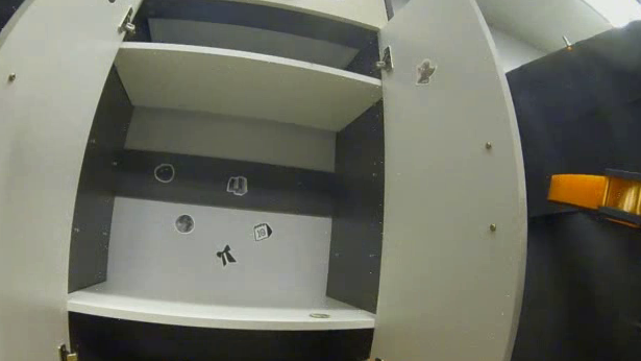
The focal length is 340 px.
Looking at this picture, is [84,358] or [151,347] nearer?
[84,358]

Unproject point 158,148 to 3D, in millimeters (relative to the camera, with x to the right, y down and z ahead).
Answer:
(-317, -79, 604)

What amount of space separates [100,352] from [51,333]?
0.258 meters

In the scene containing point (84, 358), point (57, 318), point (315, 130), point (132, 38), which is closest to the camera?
point (57, 318)

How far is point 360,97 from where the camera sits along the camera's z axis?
0.584 meters

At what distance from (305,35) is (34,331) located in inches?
26.75

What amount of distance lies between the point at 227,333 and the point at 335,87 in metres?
0.556

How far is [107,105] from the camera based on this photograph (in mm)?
432

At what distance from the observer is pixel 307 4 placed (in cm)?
53.3

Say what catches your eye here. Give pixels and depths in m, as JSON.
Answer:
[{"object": "cabinet", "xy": [237, 257], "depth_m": 0.622}]

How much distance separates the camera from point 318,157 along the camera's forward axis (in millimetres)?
728

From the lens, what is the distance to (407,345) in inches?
14.01

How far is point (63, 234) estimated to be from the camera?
296 mm

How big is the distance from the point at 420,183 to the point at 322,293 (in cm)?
39.2

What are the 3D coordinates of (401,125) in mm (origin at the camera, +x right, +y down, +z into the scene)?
(121, -93, 480)

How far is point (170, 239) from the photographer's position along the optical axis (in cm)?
58.0

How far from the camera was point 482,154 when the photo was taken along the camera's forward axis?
32.1cm

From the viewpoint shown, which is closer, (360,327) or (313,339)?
(360,327)
